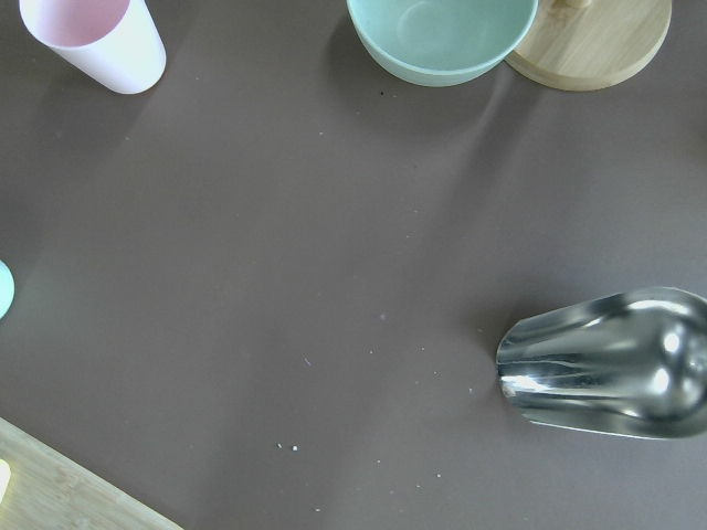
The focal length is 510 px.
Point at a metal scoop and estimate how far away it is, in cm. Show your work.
Pixel: (614, 364)
Opposite edges: (602, 299), (602, 432)
Size in the image = 432 - 299 = 133 px
Real size: about 8.9 cm
Distance from the camera = focal length * real size / size in the image = 510 * 8.9 / 133 = 34.1 cm
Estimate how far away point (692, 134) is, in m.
0.391
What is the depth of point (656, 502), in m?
0.350
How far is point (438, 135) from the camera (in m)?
0.397
